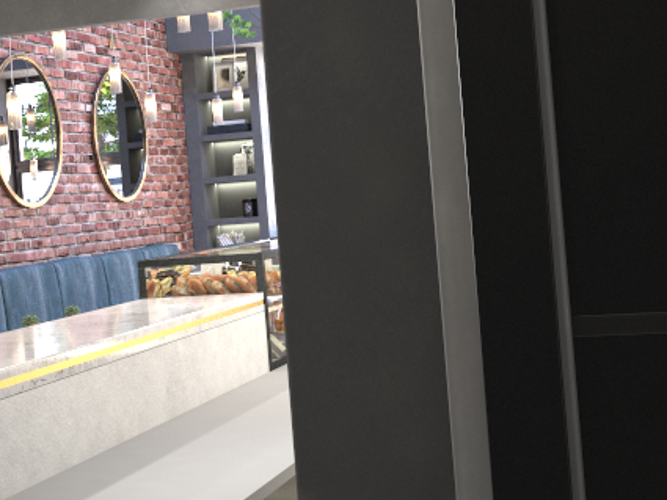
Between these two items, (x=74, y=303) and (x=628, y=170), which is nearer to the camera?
(x=628, y=170)

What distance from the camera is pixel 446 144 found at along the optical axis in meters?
1.00

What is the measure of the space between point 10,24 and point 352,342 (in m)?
6.76

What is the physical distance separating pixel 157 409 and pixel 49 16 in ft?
12.3

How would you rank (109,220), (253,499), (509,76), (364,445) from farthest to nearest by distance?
(109,220)
(253,499)
(364,445)
(509,76)

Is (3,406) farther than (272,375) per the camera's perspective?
No

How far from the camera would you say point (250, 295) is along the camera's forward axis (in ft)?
16.9

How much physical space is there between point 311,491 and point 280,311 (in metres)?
4.40

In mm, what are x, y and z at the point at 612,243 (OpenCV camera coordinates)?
(195, -5, 989)

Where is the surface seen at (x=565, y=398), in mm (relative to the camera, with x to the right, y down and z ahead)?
(162, 104, 994)

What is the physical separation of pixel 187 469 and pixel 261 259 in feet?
6.11

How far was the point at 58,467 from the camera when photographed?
3546 mm

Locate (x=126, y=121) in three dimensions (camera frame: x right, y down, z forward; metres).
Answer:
(-1.86, -1.16, 12.39)

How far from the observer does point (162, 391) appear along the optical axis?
4244 millimetres

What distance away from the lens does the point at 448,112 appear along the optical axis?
39.5 inches

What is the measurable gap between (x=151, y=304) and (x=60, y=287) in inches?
225

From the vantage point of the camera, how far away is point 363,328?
106cm

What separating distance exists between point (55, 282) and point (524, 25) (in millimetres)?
9813

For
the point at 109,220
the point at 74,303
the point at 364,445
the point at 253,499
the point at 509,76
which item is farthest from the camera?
the point at 109,220

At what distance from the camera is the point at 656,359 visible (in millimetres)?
987

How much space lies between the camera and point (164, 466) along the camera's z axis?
11.6 feet

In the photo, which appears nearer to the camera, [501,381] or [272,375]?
[501,381]

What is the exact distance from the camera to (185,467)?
3.50 meters
